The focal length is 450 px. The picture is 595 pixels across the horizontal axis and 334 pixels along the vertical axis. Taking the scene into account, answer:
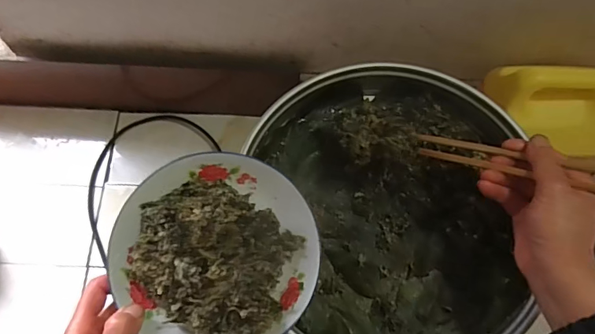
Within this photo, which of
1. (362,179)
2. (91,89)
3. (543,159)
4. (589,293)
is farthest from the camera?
(91,89)

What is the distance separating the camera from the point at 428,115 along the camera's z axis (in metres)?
0.527

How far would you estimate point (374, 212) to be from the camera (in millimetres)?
531

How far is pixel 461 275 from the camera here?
511 millimetres

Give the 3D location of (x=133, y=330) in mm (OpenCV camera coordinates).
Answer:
(-131, 130, 356)

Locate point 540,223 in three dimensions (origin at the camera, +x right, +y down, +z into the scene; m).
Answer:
(0.205, 0.048, 0.382)

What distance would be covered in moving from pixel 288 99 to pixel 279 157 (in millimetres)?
76

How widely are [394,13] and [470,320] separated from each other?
0.387 meters

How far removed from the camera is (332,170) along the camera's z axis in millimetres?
555

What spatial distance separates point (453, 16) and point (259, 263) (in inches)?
16.88

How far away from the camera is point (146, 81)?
859 mm

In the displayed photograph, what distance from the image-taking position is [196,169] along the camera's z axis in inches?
17.09

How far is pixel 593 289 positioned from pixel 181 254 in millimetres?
326

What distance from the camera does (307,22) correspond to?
1.980ft

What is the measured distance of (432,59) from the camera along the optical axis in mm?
677

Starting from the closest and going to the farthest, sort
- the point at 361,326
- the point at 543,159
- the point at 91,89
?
the point at 543,159, the point at 361,326, the point at 91,89

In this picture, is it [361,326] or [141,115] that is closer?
[361,326]

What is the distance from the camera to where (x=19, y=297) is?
0.725 m

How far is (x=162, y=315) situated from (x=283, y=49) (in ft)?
1.380

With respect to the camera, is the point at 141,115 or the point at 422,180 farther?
the point at 141,115

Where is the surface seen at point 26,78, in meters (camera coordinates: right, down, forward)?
(-0.502, -0.165, 0.818)

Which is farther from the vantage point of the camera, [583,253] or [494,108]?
[494,108]

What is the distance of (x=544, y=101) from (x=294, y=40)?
33.9 centimetres
